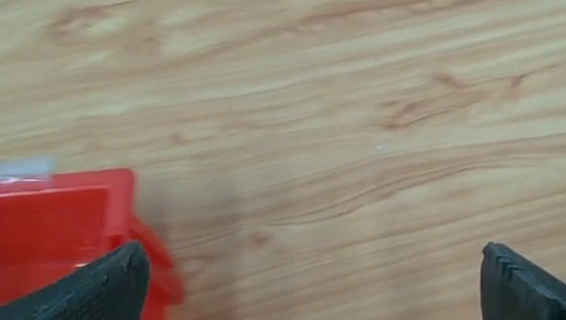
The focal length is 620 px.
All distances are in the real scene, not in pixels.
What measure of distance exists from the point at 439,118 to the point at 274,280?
0.423ft

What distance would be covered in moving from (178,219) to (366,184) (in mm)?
105

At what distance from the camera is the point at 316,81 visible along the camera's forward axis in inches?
14.70

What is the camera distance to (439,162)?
33.4 cm

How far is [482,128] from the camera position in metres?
0.339

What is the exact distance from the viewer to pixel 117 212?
0.871 ft

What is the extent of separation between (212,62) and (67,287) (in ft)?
0.957

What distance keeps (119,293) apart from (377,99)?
0.834ft

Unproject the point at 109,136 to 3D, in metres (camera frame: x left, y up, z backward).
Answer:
(0.102, 0.014, -0.382)

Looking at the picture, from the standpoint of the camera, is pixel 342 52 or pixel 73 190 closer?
pixel 73 190

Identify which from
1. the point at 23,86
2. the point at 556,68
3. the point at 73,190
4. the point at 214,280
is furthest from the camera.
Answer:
the point at 23,86

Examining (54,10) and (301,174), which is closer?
(301,174)

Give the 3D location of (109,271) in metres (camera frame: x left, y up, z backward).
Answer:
(0.034, -0.022, -0.127)

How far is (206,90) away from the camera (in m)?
0.386

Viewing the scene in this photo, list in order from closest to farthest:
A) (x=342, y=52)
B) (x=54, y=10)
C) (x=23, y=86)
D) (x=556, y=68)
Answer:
1. (x=556, y=68)
2. (x=342, y=52)
3. (x=23, y=86)
4. (x=54, y=10)

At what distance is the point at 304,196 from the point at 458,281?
0.093m

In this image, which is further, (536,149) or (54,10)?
(54,10)

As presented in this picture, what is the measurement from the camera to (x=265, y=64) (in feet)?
1.268

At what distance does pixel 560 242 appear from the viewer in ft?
0.985

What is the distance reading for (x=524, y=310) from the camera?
11.1cm

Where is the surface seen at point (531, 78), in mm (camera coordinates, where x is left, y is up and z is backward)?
(-144, 47, -348)

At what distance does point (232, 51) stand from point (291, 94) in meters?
0.053

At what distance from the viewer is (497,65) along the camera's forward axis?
1.170 feet
